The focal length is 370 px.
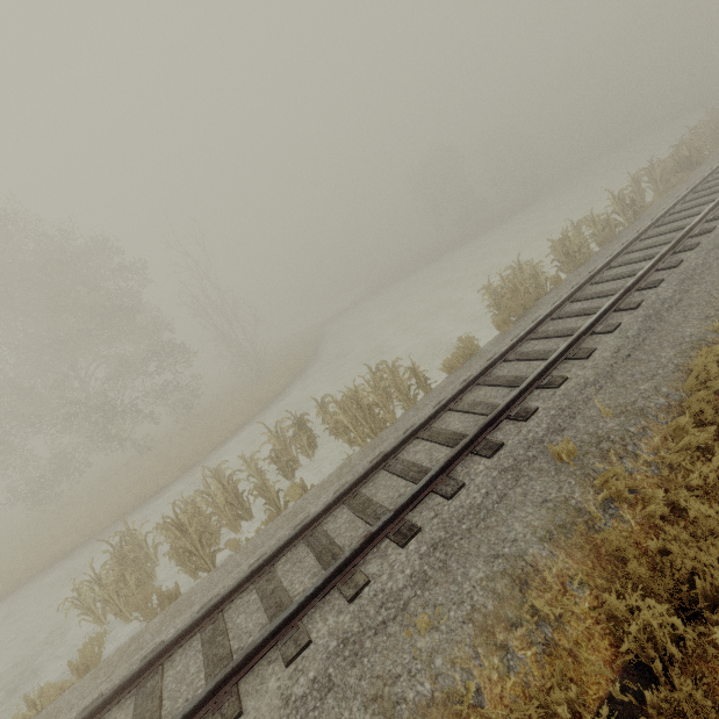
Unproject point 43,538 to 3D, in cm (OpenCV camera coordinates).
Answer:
(-1534, 870, 1770)

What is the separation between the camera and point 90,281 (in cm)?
2262

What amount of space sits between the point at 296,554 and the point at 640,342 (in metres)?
7.34

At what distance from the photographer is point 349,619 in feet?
15.1

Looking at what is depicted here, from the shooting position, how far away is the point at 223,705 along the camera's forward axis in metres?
4.33

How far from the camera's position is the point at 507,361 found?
8835mm

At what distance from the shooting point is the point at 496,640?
381 centimetres

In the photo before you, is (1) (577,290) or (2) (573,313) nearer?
(2) (573,313)

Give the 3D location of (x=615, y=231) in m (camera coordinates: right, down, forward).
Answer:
(9.79, -4.89, 14.48)

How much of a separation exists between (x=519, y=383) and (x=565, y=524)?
135 inches

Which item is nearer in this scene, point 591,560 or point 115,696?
point 591,560

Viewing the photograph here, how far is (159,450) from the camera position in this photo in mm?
23244

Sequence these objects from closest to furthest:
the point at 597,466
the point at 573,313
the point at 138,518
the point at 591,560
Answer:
the point at 591,560
the point at 597,466
the point at 573,313
the point at 138,518

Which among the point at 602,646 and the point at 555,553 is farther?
the point at 555,553

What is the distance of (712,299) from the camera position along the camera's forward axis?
7195 millimetres

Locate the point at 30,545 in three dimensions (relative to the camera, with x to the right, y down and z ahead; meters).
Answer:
(-16.45, 9.31, 18.22)

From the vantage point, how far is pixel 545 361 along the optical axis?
7904 millimetres

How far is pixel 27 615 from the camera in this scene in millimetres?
12337

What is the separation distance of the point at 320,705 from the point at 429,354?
1252 centimetres

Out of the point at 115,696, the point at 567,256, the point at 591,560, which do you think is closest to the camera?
the point at 591,560
